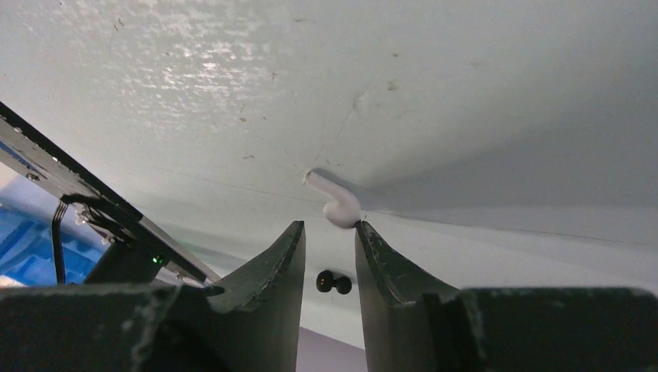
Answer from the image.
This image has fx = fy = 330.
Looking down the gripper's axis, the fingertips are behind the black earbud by 2.2 cm.
